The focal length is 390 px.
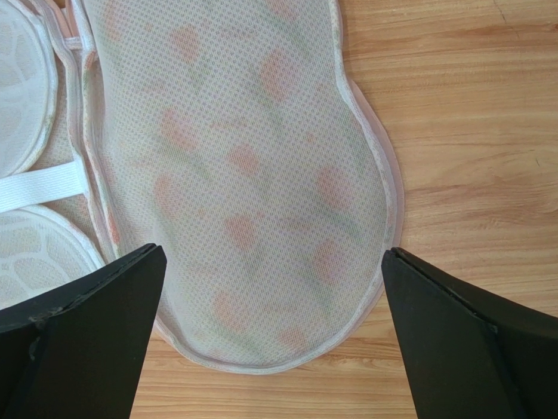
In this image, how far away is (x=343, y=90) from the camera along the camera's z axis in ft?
0.76

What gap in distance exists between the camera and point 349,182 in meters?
0.24

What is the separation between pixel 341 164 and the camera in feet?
0.79

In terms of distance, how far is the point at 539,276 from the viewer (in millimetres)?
230

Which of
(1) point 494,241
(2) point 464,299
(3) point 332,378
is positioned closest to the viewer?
(2) point 464,299

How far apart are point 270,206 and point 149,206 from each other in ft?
0.27

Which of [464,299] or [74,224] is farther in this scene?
[74,224]

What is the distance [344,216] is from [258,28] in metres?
0.13

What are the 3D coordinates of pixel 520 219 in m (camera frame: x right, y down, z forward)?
(0.144, 0.006, 0.230)

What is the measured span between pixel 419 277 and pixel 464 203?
146 millimetres

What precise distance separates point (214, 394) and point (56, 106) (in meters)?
0.23

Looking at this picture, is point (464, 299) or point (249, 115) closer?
point (464, 299)

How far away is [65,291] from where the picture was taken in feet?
0.31

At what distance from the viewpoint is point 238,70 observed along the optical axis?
232mm

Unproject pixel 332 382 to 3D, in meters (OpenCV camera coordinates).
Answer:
(0.035, 0.115, 0.255)

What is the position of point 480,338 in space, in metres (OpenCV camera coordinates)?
(0.041, 0.026, 0.079)

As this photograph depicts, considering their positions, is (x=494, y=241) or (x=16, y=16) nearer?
(x=494, y=241)

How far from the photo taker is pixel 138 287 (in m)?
0.12

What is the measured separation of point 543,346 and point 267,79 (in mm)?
205

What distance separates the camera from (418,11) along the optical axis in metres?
0.23

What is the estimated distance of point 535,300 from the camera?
231mm

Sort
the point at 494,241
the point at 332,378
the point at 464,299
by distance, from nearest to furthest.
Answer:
the point at 464,299, the point at 494,241, the point at 332,378

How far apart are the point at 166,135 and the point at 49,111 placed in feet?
0.28
